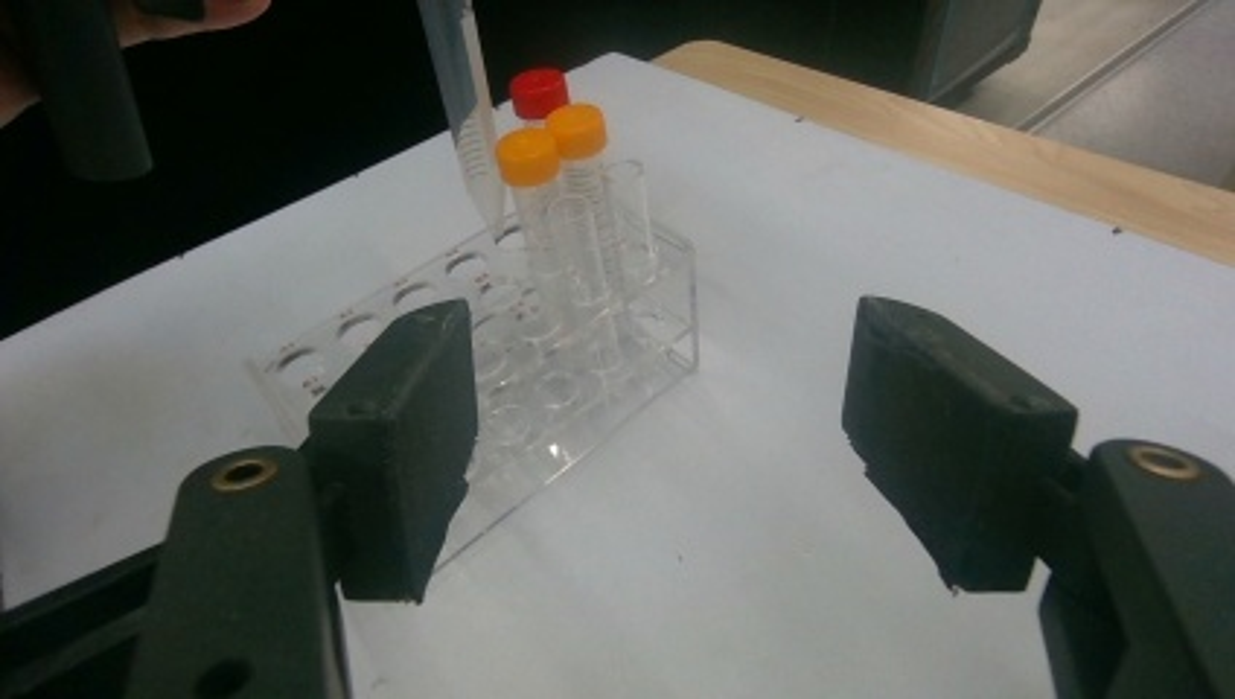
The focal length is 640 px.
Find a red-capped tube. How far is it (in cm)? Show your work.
Pixel: (540, 91)
Opposite edges: (514, 101), (567, 83)
Apparent span = √((567 - 514)² + (101 - 83)²) = 56 px
Real span ≈ 2.0 cm
Distance from the camera = focal length × real span / apparent span = 640 × 2.0 / 56 = 22.9 cm
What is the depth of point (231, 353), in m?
0.34
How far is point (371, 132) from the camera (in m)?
0.67
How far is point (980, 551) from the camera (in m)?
0.07
